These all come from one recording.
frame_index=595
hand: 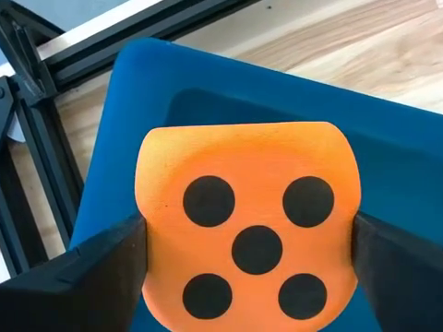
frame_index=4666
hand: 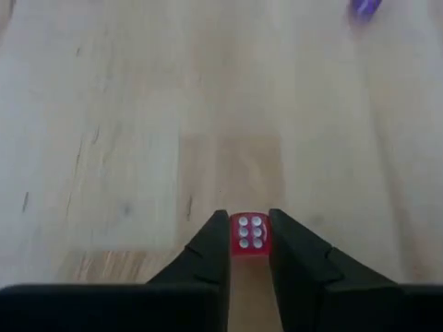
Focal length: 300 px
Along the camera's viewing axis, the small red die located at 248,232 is 100mm out.
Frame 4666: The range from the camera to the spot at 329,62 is 147mm.
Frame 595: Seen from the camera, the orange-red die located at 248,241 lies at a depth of 95mm.
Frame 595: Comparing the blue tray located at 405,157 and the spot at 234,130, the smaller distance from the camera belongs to the spot at 234,130.
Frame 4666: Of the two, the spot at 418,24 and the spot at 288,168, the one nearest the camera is the spot at 288,168.
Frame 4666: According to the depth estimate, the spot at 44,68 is 140mm from the camera.
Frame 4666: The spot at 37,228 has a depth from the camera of 113mm.
